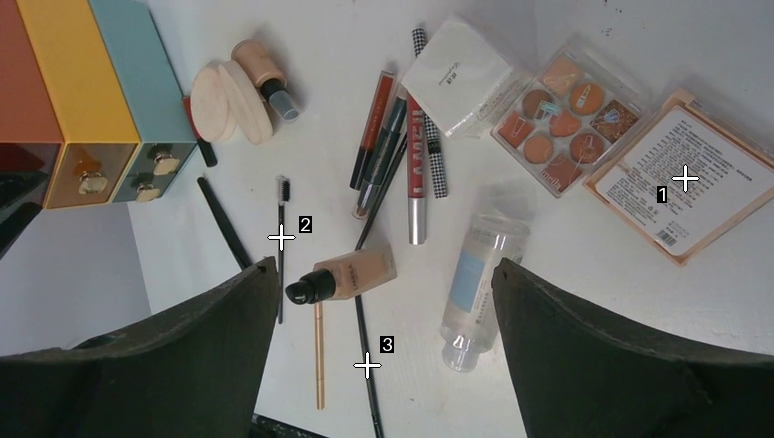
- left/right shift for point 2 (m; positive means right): -0.120
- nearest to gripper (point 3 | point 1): point 1
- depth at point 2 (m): 0.443
